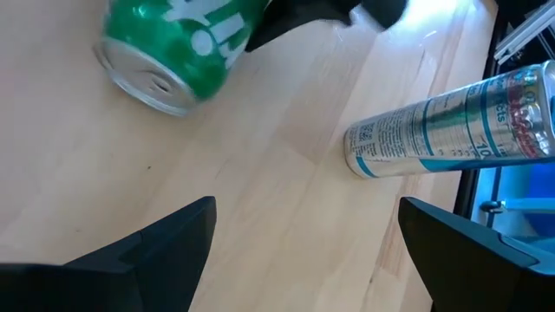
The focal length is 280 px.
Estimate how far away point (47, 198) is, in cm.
14.5
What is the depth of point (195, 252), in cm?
8.6
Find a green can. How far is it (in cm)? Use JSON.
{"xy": [168, 48], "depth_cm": 13.0}
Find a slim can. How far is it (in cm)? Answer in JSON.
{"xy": [479, 126], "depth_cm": 15.5}
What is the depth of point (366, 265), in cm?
24.6
